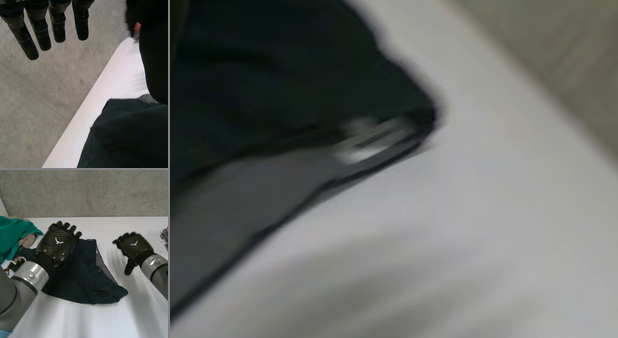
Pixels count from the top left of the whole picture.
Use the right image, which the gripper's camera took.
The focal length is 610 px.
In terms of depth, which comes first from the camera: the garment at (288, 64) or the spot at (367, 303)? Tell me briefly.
The closer one is the spot at (367, 303).
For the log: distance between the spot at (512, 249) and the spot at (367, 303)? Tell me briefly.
It's about 13.7 centimeters.
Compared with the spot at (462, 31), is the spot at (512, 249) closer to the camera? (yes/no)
yes
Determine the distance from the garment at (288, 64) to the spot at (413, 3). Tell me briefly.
Just about 36.7 centimeters.
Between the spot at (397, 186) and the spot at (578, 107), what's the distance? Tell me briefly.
That's roughly 39.1 centimeters.
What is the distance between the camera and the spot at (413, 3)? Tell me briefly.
It's roughly 68.8 centimeters from the lens.
